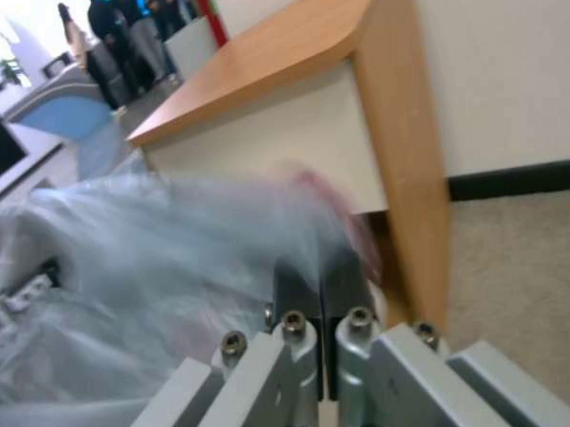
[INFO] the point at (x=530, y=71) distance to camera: 586 mm
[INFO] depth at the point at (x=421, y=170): 521 mm
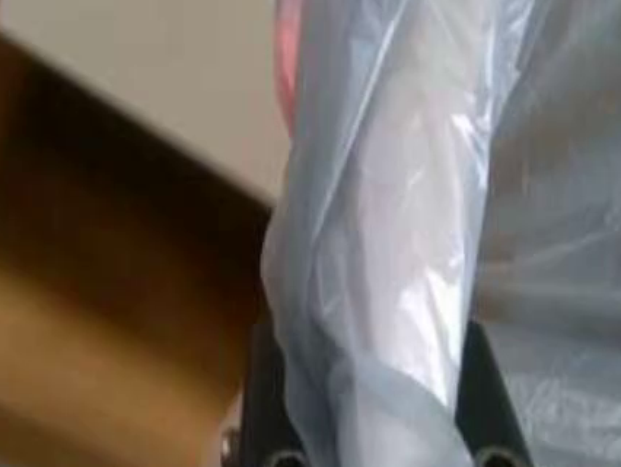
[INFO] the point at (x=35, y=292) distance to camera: 517 mm
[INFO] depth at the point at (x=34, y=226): 546 mm
